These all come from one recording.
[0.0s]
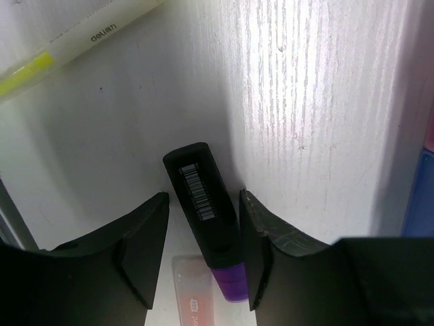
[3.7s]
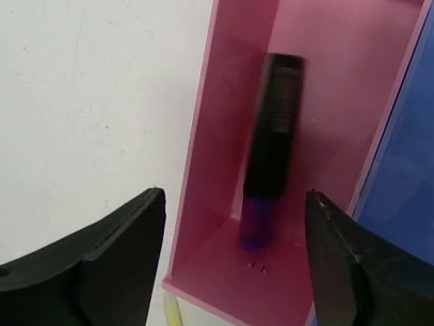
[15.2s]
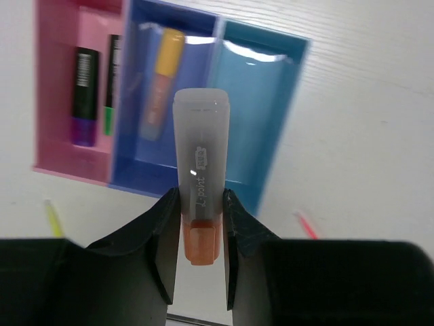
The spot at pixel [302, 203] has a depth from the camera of 33.4 cm.
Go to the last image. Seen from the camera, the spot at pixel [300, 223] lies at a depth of 34.2 cm.
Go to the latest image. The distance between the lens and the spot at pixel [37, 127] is 24.2 cm.
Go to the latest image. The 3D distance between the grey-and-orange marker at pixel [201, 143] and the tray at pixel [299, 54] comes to 16.4 cm.
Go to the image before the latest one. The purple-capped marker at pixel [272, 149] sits 22.2 cm from the camera.
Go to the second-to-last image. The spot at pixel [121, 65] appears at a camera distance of 27.3 cm.
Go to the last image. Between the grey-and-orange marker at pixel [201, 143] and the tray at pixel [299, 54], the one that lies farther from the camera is the tray.
